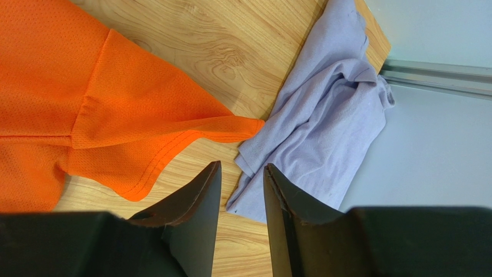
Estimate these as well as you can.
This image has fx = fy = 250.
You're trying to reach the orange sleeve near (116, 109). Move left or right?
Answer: left
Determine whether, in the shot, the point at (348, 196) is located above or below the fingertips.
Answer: below
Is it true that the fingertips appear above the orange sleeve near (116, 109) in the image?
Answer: no
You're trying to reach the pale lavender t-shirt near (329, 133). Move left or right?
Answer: right
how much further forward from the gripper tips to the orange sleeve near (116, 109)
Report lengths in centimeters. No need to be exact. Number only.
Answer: 4
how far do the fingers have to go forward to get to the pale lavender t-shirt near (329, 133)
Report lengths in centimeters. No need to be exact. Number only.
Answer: 9
